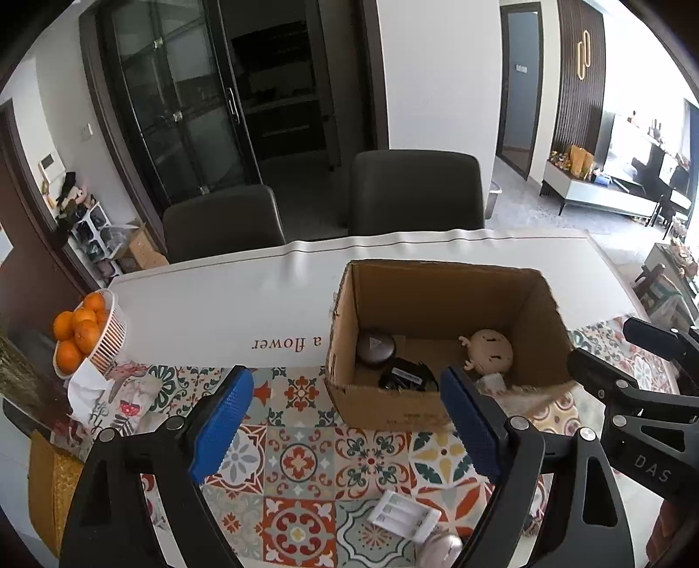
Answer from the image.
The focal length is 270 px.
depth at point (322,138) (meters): 2.814
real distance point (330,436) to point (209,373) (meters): 0.229
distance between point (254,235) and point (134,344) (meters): 0.392
